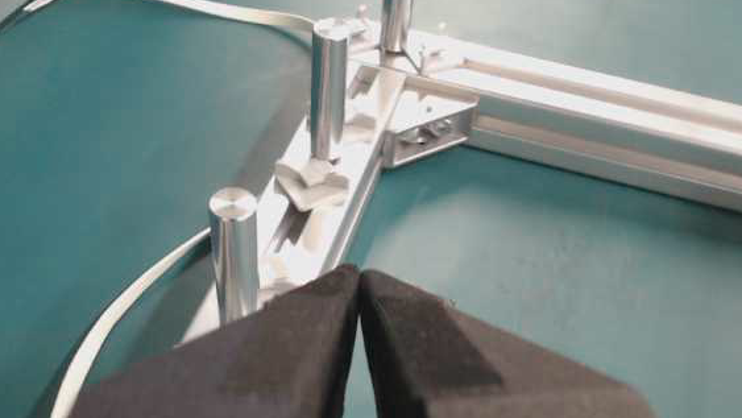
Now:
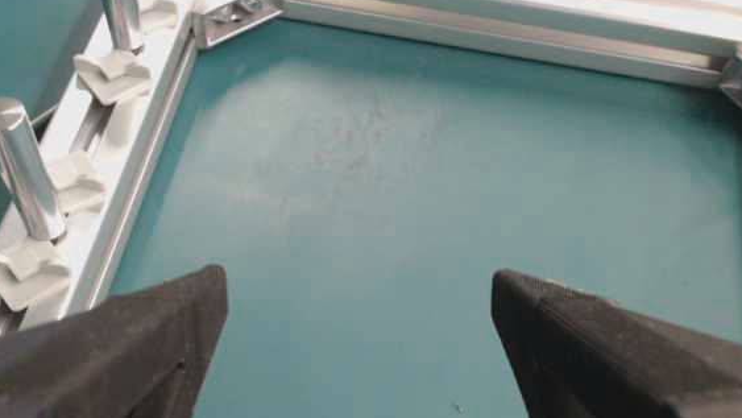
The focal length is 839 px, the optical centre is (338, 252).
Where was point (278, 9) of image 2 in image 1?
[464, 136]
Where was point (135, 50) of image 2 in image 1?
[332, 161]
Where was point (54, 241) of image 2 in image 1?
hidden
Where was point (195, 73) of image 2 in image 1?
[377, 191]
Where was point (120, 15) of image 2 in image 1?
[326, 122]
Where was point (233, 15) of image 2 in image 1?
[420, 138]
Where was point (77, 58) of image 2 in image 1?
[278, 163]
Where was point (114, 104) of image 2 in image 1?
[310, 211]
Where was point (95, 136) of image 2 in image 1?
[286, 242]
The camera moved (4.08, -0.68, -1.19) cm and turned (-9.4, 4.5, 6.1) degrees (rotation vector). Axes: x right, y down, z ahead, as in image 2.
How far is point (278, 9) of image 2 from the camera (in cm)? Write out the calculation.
Same point in image 1: (464, 136)
Lens distortion: small
Without the rotation = (464, 136) rotated by (9.4, -4.5, -6.1) degrees = (380, -17)
Shift in x = 380 - 278 = 102 px
Pixels from centre = 380 - 338 = 42 px
Depth = (focal length · move right - pixels from centre · move ahead) / shift = (839 · 4.08 - 42 · (-1.19)) / 102 = (3423.12 - (-49.98)) / 102 = 3473.1 / 102 = 34.0 cm
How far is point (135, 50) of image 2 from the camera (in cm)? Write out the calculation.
Same point in image 1: (332, 161)
Lens distortion: small
Without the rotation = (332, 161) rotated by (9.4, -4.5, -6.1) degrees = (247, 22)
Shift in x = 247 - 135 = 112 px
Pixels from centre = 247 - 338 = -91 px
Depth = (focal length · move right - pixels from centre · move ahead) / shift = (839 · 4.08 - (-91) · (-1.19)) / 112 = (3423.12 - 108.29) / 112 = 3314.83 / 112 = 29.6 cm
